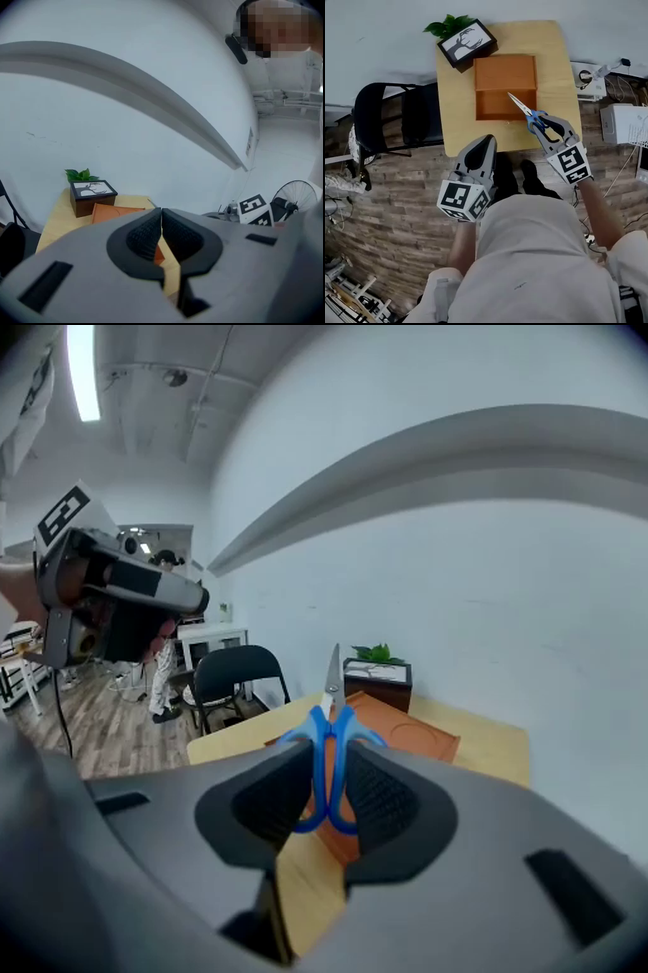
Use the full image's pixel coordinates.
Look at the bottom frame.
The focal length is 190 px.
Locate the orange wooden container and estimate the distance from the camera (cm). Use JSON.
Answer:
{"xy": [397, 737], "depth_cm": 31.9}

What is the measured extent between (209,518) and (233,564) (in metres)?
1.28

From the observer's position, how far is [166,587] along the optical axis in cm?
11.8

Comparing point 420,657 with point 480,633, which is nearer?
point 480,633

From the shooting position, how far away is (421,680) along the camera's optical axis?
1.903ft

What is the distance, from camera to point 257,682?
1842 millimetres

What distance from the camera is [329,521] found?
0.76 metres

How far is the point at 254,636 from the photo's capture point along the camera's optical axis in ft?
5.36

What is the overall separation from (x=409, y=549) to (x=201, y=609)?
23.89 inches

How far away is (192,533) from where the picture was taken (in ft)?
7.22

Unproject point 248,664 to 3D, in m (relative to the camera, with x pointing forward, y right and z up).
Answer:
(0.971, -0.397, -0.084)

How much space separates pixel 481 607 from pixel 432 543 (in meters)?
0.23

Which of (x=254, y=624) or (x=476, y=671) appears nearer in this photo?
(x=476, y=671)

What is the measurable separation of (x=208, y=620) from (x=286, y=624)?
2.15 m

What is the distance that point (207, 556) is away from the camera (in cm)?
235.4

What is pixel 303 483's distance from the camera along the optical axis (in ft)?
2.00

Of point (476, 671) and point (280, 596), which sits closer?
point (476, 671)

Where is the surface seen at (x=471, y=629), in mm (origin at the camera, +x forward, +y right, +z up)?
(441, 402, 53)
